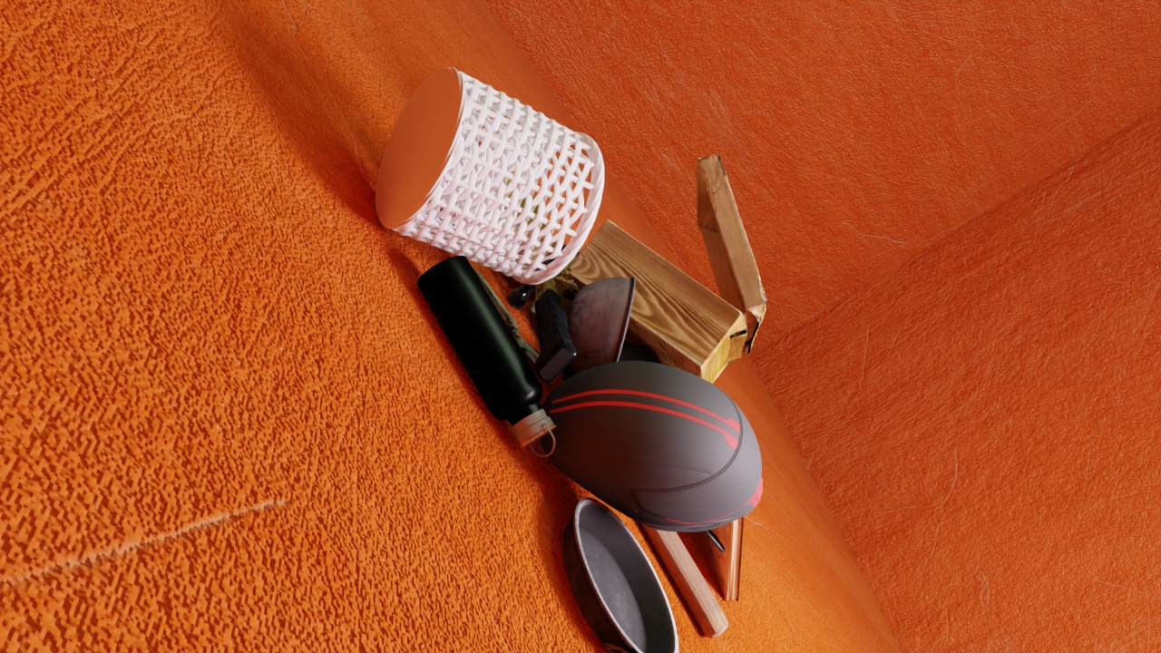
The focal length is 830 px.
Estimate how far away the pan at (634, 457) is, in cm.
111.1
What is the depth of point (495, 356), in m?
0.856
